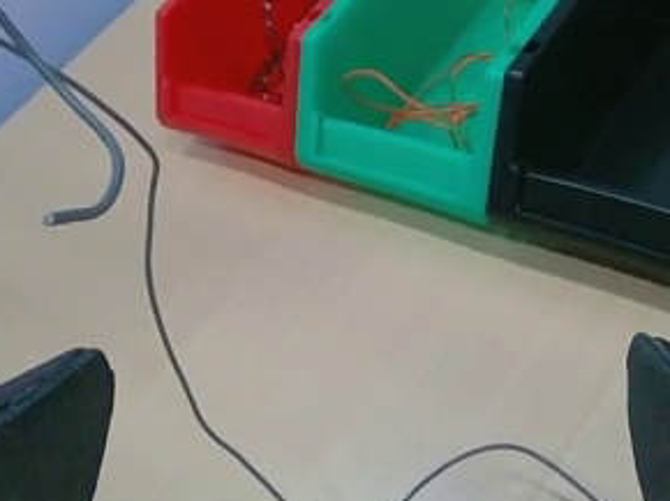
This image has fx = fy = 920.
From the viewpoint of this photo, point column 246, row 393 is 0.435 metres away.
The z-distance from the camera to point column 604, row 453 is 0.346 metres.
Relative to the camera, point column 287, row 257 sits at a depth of 0.481 metres.
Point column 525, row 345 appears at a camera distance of 0.391 metres.
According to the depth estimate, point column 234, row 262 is 0.496 metres from the camera.
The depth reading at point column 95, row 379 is 0.143 metres.
